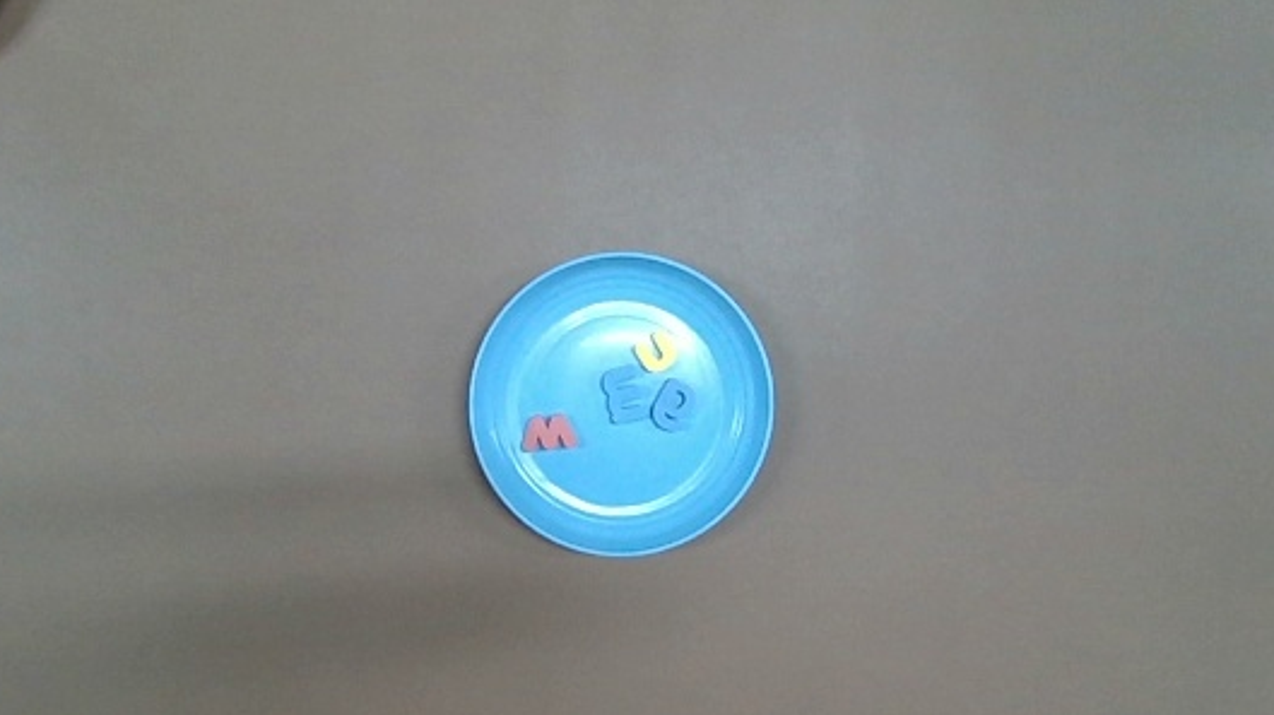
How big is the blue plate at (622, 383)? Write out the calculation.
Real size ≈ 19.6 cm
Edge pixels: (621, 253), (621, 554)
Apparent size = 554 − 253 = 301 px
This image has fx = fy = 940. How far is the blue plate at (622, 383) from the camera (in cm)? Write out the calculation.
Distance = focal length × real size / apparent size = 940 × 19.6 / 301 = 61.2 cm
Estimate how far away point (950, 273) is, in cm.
62.9
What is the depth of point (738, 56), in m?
0.608
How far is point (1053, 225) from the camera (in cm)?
63.0
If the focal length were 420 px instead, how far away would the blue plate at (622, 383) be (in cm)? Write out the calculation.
Distance = focal length × real size / apparent size = 420 × 19.6 / 301 = 27.3 cm
